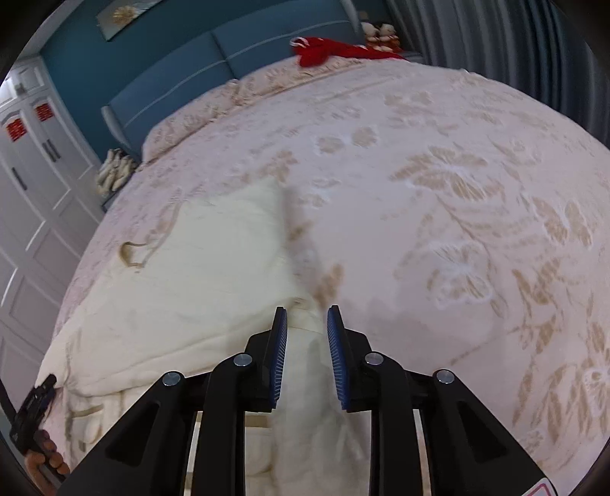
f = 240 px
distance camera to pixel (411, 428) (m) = 0.05
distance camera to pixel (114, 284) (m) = 0.32
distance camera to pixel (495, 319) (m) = 0.13
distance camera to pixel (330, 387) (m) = 0.14
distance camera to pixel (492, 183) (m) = 0.21
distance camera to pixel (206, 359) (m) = 0.17
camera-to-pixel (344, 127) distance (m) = 0.42
